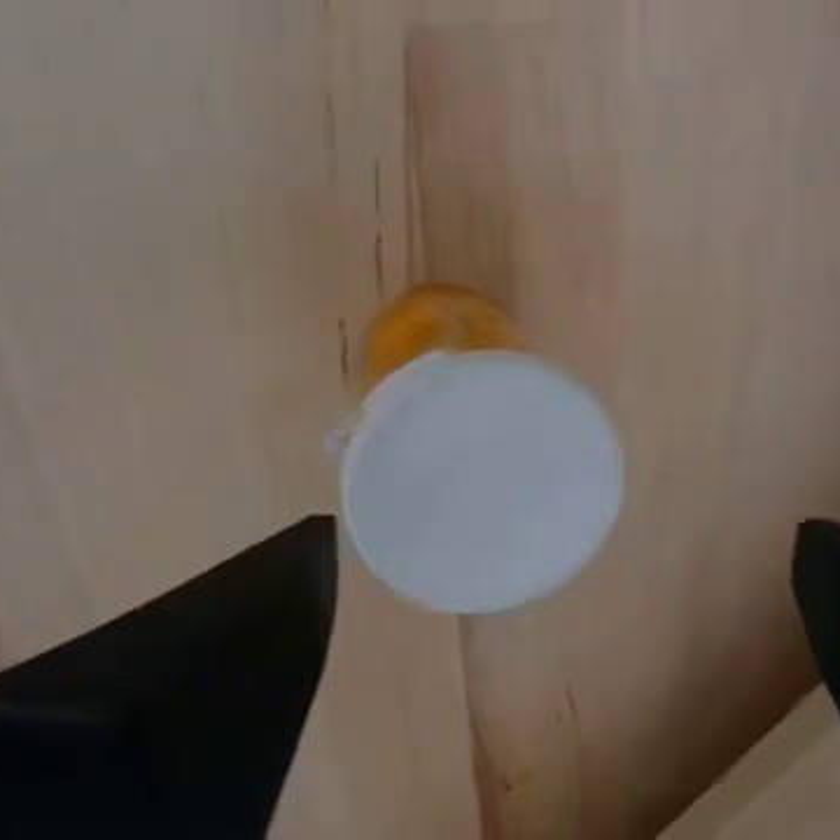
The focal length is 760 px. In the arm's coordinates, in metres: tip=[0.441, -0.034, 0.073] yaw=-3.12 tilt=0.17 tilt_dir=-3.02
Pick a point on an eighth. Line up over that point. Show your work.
Eighth: at (479, 477)
Where the gripper would land: (563, 524)
Error right in the image ≈ -0.013 m
Error up in the image ≈ 0.009 m
Image right, in the arm's axes = (cos(yaw), sin(yaw)) = (cos(-3.12), sin(-3.12)) = (-1.000, -0.022)
Image up, in the arm's axes = (-sin(yaw), cos(yaw)) = (0.022, -1.000)
Move = error right × image right + error up × image up = -0.013 × (-1.000, -0.022) + 0.009 × (0.022, -1.000) = (0.013, -0.009) m
Target = tip + move = (0.441, -0.034) + (0.013, -0.009) = (0.454, -0.043) m
Length of the move = √(0.013² + (-0.009)²) = 0.016 m
Lined up to begin with (within 0.02 m)? 0.016 < 0.02, so yes
